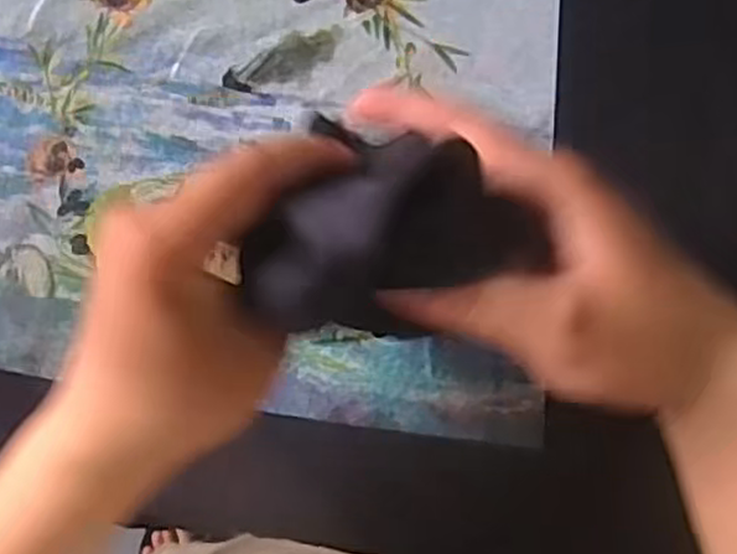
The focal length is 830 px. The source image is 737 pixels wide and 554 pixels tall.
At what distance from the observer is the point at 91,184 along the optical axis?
340 millimetres

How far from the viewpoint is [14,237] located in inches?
13.02

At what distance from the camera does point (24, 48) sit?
347 millimetres

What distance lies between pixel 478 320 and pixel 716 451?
89 millimetres

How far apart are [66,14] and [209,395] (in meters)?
0.209

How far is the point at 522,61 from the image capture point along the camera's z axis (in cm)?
37.5

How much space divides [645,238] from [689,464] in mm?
77

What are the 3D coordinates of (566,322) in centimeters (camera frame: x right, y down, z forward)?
(5.1, 1.1, 23.3)

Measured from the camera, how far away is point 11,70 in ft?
1.130

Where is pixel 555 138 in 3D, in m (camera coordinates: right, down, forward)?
(0.078, -0.062, 0.370)

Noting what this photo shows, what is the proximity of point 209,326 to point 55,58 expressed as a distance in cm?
18.6

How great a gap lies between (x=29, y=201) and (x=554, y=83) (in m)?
0.234

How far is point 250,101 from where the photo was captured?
35.6 centimetres

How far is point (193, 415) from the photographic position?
244 mm

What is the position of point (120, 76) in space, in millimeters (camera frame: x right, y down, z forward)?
(-110, -89, 350)

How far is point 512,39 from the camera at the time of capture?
0.378 m

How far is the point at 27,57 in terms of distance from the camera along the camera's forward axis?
346 mm
